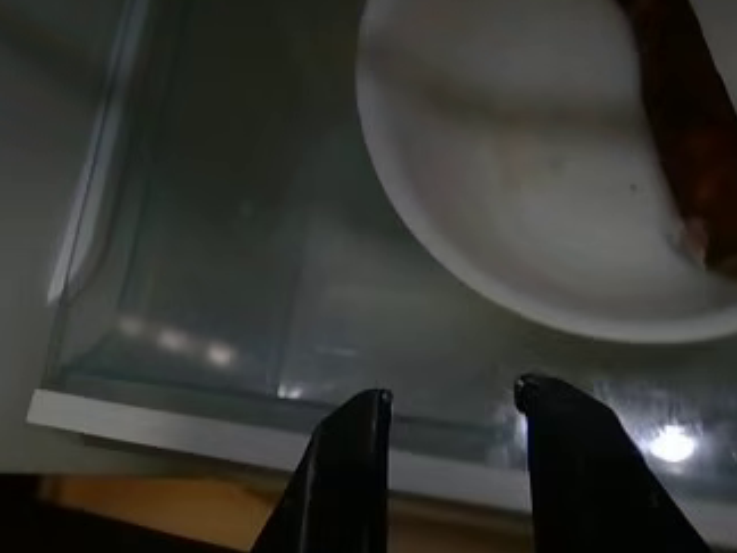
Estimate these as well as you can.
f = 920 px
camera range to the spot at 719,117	0.256 meters
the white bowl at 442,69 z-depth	0.278 meters
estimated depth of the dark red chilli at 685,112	0.259 meters
